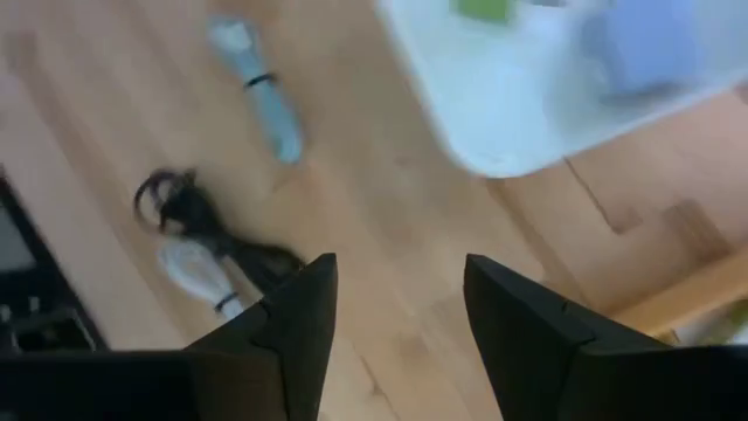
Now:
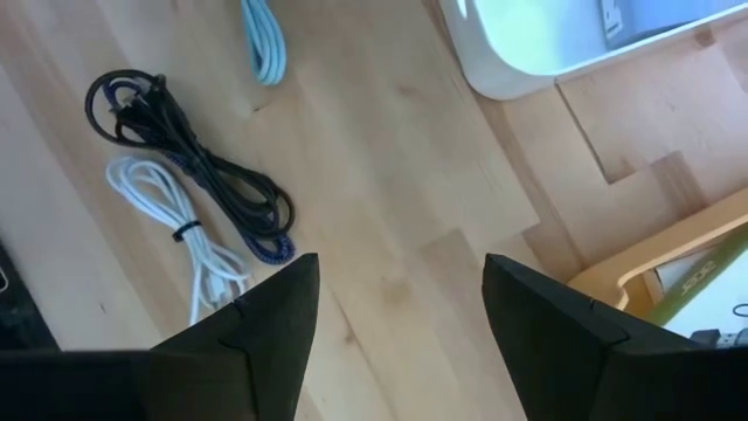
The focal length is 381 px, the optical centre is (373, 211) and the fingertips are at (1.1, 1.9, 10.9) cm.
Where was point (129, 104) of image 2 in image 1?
[169, 199]
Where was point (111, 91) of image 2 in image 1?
[155, 190]
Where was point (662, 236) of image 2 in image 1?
[673, 293]
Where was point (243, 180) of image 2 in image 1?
[267, 257]
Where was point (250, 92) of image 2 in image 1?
[269, 174]
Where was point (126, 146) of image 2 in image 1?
[173, 237]
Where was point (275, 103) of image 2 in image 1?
[291, 181]
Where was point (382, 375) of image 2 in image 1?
out of view
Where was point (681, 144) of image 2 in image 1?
[696, 190]
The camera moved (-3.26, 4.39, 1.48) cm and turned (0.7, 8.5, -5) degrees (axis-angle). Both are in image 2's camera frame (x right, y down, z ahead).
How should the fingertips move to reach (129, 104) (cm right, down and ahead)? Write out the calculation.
Same point in image 1: (169, 199)
Lens distortion: small
With the camera's turn undone = (169, 199) rotated by (-0.7, -8.5, 5) degrees = (91, 181)
Shift in y = 181 - 104 = 77 px
Pixels from centre = 181 - 211 = -30 px
Depth = (focal length × move down - pixels from centre × move ahead) / shift = (381 × 4.39 - (-30) × 1.48) / 77 = (1672.59 - (-44.4)) / 77 = 1716.99 / 77 = 22.3 cm
Right of the camera ≈ -14.5 cm
Down from the camera ≈ -6.3 cm
Offset = (right, down, depth) - fingertips = (-14.5, -6.3, 22.3) - (1.1, 1.9, 10.9) = (-15.6, -8.2, 11.4) cm
Would closing now pinch that exact spot? no
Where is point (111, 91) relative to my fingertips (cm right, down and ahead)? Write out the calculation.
Same point in image 1: (155, 190)
Lens distortion: small
With the camera's turn undone = (155, 190) rotated by (-0.7, -8.5, 5) degrees = (76, 169)
Shift in y = 169 - 91 = 78 px
Pixels from centre = 169 - 211 = -42 px
Depth = (focal length × move down - pixels from centre × move ahead) / shift = (381 × 4.39 - (-42) × 1.48) / 78 = (1672.59 - (-62.16)) / 78 = 1734.75 / 78 = 22.2 cm
Right of the camera ≈ -15.5 cm
Down from the camera ≈ -7.1 cm
Offset = (right, down, depth) - fingertips = (-15.5, -7.1, 22.2) - (1.1, 1.9, 10.9) = (-16.6, -9.0, 11.3) cm
Would closing now pinch that exact spot? no
